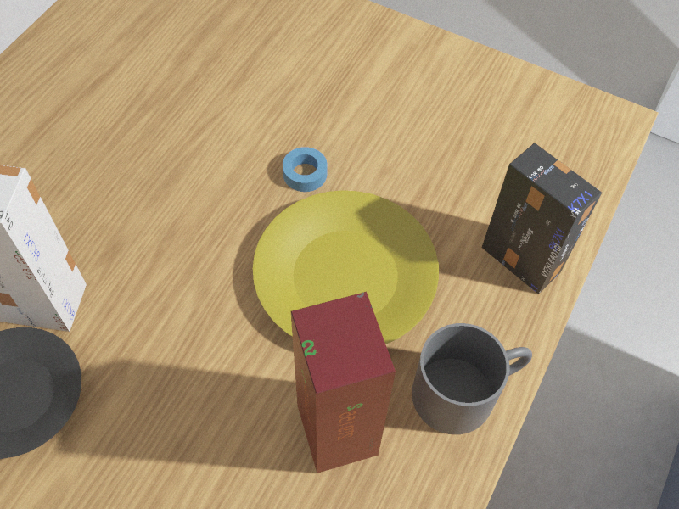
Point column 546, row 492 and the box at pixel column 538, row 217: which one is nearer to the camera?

box at pixel column 538, row 217

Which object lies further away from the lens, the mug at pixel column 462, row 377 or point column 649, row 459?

point column 649, row 459

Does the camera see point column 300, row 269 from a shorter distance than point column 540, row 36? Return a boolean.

true

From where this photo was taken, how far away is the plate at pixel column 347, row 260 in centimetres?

92.6

